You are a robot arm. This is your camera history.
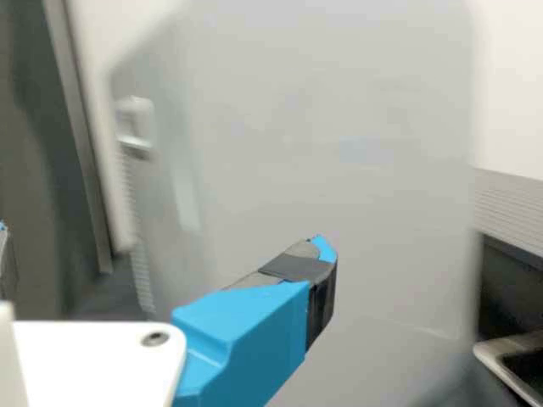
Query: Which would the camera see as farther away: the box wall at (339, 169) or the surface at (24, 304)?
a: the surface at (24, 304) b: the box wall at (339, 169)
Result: a: the surface at (24, 304)
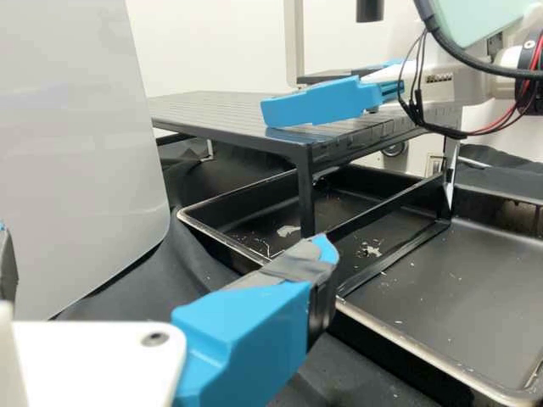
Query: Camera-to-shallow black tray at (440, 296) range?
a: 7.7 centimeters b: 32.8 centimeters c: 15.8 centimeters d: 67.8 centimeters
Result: b: 32.8 centimeters
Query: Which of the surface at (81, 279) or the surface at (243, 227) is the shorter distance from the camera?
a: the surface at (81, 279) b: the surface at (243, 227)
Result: a: the surface at (81, 279)
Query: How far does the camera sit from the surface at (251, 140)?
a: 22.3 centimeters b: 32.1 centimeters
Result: b: 32.1 centimeters
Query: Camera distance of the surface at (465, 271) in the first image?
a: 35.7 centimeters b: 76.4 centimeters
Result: a: 35.7 centimeters
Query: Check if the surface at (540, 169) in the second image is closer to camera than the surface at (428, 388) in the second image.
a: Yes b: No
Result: b: No
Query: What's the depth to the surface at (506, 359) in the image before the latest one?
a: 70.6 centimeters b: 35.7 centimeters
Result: b: 35.7 centimeters
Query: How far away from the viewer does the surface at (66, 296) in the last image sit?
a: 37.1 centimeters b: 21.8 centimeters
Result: a: 37.1 centimeters
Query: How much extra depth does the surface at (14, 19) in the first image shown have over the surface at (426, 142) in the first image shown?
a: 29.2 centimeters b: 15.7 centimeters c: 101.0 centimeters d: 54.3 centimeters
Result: d: 54.3 centimeters
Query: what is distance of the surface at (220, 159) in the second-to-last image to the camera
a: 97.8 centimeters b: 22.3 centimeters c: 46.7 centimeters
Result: b: 22.3 centimeters
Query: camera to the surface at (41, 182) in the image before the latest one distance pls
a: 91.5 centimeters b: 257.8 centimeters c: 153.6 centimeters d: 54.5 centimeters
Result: a: 91.5 centimeters
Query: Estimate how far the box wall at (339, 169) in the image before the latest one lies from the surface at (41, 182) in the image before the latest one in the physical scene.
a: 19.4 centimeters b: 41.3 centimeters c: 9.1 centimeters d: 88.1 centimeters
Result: d: 88.1 centimeters
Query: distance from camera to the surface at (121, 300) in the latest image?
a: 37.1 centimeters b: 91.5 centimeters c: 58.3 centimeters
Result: a: 37.1 centimeters
